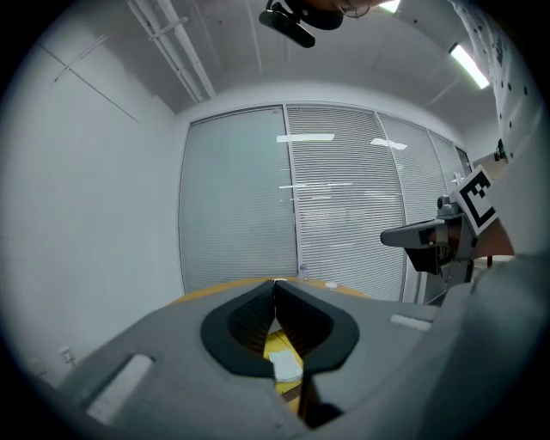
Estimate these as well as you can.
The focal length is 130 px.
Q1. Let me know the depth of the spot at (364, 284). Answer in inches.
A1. Its depth is about 37.3 inches.

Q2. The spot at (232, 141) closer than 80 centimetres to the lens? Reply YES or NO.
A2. NO

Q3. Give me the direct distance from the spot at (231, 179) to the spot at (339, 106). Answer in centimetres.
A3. Just about 145.7 centimetres.

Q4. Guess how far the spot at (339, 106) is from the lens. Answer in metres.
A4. 1.121 metres from the camera.

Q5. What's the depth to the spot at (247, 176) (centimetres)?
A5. Roughly 107.8 centimetres from the viewpoint.

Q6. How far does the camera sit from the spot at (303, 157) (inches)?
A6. Around 42.4 inches.

